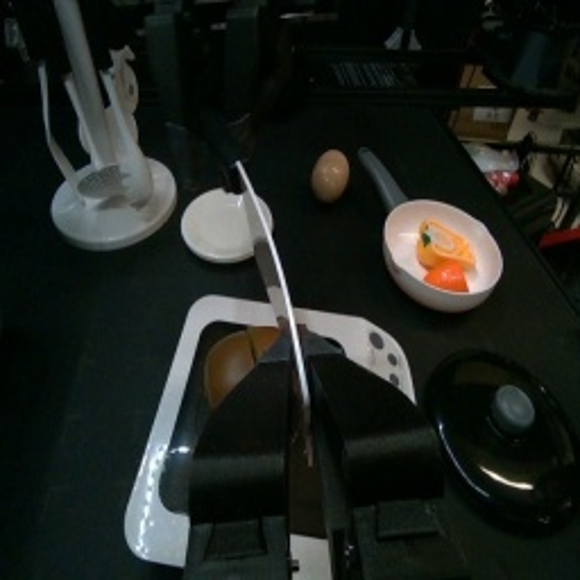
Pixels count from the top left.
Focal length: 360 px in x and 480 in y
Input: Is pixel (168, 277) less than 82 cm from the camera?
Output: Yes.
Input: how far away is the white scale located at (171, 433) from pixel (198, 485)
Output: Roughly 19.8 cm.
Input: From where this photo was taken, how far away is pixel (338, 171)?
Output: Roughly 42.2 cm.
